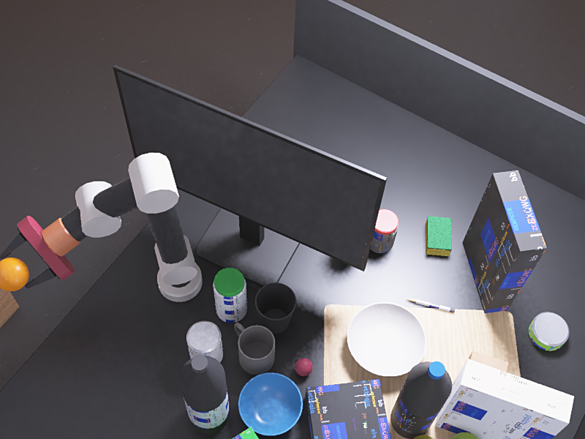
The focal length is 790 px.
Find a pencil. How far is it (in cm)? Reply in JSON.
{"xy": [432, 305], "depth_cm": 185.7}
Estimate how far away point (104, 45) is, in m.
3.19
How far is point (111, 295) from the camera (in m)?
1.85
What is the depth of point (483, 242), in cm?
180.6
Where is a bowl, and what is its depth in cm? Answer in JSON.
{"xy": [270, 404], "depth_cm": 172.8}
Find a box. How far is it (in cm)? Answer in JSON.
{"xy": [503, 241], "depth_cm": 168.4}
